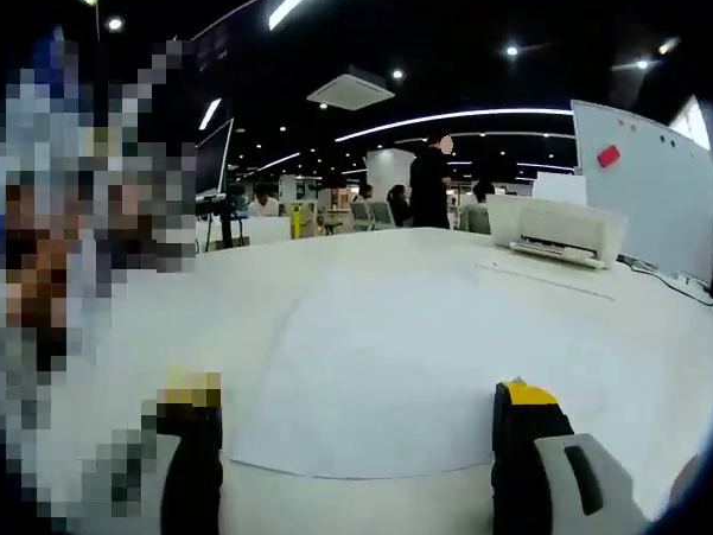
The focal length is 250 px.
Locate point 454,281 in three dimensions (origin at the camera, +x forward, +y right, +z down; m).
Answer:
(0.314, 0.131, 0.018)

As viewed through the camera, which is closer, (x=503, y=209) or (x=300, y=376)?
(x=300, y=376)

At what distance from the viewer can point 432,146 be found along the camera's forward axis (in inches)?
83.40

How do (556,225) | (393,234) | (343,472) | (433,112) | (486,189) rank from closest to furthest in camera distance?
1. (343,472)
2. (556,225)
3. (393,234)
4. (486,189)
5. (433,112)

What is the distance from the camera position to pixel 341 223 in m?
4.631

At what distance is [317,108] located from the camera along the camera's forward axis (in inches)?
145.82

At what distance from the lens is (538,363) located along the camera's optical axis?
0.128m

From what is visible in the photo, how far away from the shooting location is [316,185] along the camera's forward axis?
5164 mm

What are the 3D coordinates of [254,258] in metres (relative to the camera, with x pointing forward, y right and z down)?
(0.455, -0.197, -0.019)

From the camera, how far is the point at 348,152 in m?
5.398

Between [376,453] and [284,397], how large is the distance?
5.7cm

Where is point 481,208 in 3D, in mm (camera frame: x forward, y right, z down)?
(2035, 1134, -547)

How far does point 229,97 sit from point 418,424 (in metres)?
0.936

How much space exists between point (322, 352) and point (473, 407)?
10.1 cm

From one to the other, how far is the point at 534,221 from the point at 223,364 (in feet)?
2.369

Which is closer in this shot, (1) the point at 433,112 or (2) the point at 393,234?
(2) the point at 393,234

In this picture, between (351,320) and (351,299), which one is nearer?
(351,320)

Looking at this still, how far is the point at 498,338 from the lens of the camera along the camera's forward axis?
168 millimetres

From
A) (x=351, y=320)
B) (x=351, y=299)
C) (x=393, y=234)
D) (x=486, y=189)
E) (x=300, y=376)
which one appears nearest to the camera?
(x=300, y=376)

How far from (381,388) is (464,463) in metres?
0.063

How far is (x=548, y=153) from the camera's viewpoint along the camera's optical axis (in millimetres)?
4271

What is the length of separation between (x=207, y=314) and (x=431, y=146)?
7.983ft

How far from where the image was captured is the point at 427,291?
0.916 ft
